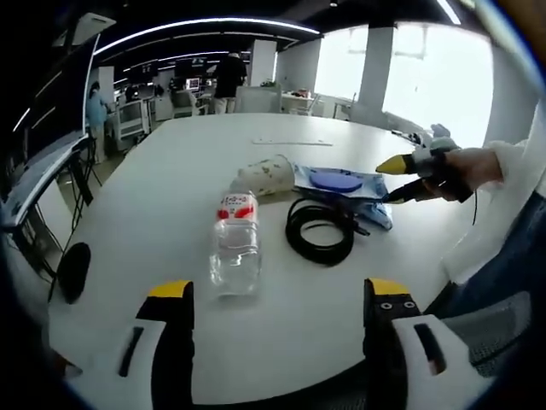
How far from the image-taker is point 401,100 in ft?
6.27

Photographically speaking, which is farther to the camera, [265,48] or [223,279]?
[265,48]

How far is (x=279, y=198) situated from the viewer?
324mm

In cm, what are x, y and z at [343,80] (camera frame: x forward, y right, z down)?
(298.5, 135.6, -258.4)

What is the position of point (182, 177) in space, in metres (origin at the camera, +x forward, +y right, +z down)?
(0.354, -0.212, -0.057)

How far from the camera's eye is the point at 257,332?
5.64 inches

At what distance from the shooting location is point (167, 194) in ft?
0.99

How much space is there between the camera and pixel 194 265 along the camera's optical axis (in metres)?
0.20

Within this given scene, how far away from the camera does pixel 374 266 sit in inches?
8.60

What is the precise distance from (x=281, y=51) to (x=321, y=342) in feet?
24.19

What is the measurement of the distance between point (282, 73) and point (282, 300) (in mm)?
6876

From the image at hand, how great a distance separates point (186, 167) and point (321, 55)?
4.85m

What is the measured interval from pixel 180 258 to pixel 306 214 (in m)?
0.20

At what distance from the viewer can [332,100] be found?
3.38 metres

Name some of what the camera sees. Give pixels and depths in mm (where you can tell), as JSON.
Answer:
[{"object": "clear bottle", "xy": [235, 242]}, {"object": "paper cup", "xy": [266, 174], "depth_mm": 287}, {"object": "black cable coil", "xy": [320, 228]}, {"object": "white counter", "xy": [171, 170], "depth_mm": 374}]

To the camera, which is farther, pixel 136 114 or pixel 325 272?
pixel 136 114

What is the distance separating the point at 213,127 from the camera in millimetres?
695

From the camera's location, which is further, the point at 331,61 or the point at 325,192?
the point at 331,61
